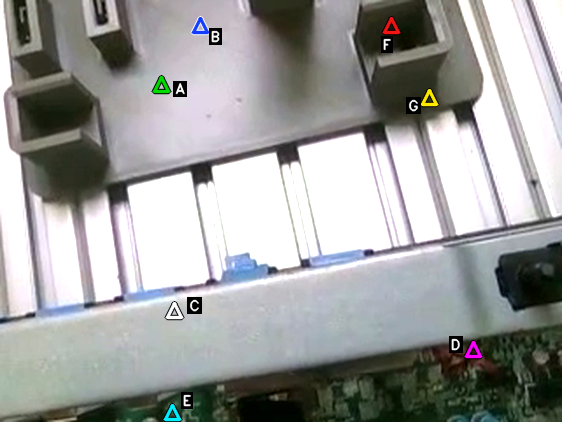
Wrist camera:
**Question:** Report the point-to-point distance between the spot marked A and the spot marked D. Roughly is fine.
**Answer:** 173 mm.

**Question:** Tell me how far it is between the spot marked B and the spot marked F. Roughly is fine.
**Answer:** 89 mm.

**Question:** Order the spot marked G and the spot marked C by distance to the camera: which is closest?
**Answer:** The spot marked C.

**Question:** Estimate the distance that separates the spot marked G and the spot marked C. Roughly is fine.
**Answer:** 214 mm.

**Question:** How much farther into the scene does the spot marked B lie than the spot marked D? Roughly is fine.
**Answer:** 49 mm.

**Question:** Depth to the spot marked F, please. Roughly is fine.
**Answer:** 289 mm.

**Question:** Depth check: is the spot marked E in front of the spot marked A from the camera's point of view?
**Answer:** Yes.

